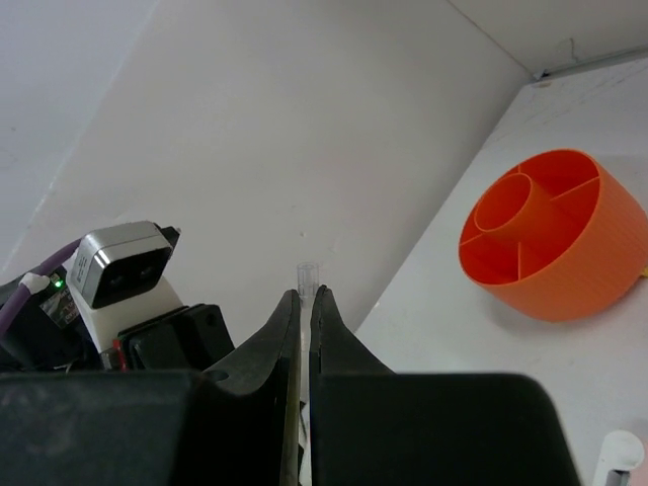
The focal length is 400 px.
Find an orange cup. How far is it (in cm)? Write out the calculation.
Pixel: (554, 238)
Edges: (496, 182), (614, 301)
Apparent size = √((614 - 496)² + (301 - 182)²) = 168 px
Physical size ≈ 14.2 cm
Distance from the camera = focal length × physical size / apparent size = 400 × 14.2 / 168 = 33.8 cm
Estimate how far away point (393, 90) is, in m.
0.68
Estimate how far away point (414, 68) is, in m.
0.67
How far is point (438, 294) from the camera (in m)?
0.57
